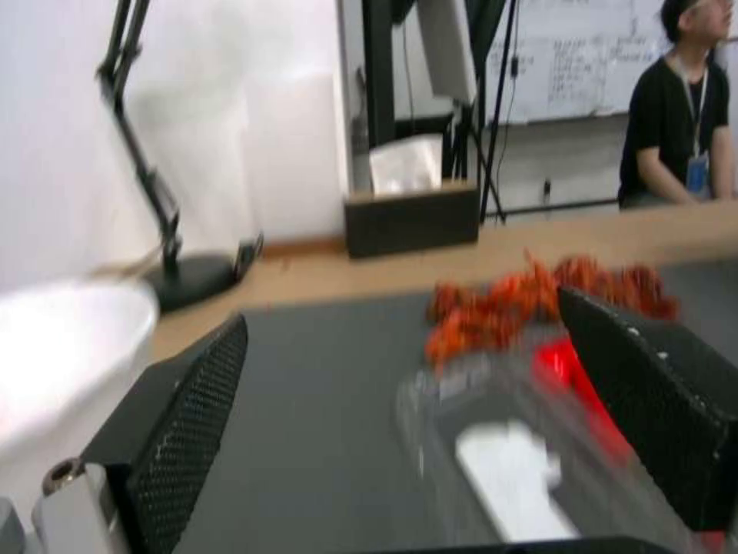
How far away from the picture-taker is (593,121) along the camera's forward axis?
8.509ft

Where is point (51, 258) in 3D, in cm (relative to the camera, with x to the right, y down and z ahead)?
(-63.1, -3.5, 73.4)

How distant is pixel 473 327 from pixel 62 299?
1.264 feet

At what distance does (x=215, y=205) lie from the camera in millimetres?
724

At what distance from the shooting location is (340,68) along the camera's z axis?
69.3cm

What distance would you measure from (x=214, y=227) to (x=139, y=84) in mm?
229

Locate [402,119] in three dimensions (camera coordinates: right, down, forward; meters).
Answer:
(0.242, -0.869, 2.676)

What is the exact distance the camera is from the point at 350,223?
24.39 inches

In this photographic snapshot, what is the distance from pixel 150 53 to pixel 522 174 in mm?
2714

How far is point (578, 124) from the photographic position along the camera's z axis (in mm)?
2744

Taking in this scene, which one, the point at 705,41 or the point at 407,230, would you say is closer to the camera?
the point at 407,230

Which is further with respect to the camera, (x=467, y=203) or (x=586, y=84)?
(x=586, y=84)

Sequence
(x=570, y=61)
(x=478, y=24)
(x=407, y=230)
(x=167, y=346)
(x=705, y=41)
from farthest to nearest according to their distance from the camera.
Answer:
(x=570, y=61)
(x=705, y=41)
(x=478, y=24)
(x=407, y=230)
(x=167, y=346)

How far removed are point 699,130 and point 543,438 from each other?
219.7 cm

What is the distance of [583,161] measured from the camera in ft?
9.28

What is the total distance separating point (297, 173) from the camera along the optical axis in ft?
2.19

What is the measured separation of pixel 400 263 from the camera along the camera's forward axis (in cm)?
61.3

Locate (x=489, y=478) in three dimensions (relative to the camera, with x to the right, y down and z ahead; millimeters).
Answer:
(80, 98, 247)

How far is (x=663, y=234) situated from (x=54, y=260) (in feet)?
3.68

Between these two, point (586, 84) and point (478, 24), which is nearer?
point (478, 24)

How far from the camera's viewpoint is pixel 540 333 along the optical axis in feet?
1.17

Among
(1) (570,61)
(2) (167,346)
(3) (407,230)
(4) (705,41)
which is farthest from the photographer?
(1) (570,61)

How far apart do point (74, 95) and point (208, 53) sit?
24.8 cm
